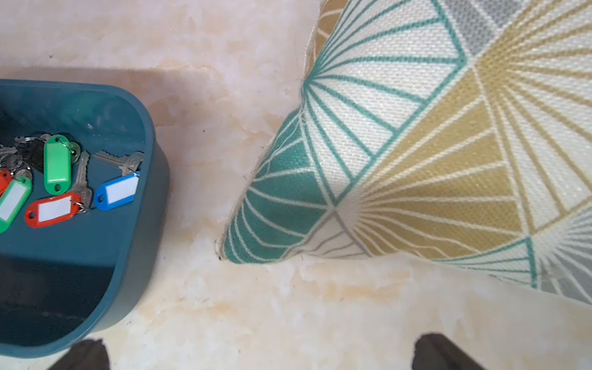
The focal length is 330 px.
> Estimate the real-world distance between the surface at 386,311 and the table at 292,294. I need it in centimeters.
6.5 cm
> Estimate the real-world distance between the surface at 174,39 and the surface at 52,40. I need it in centimeters.
13.7 cm
> Estimate the real-world distance between the surface at 309,333 and the surface at 134,174. I need it in centimeters.
17.9 cm
> Estimate the real-world distance between the surface at 270,47 and the surface at 527,325. I need it in centimeters.
28.2 cm
> Which sits closer to the camera, the surface at 134,174 or the surface at 174,39, in this frame?
the surface at 134,174
> How far is the table at 292,294 from me, looking through this camera? I need it in centimeters.
24.2 cm
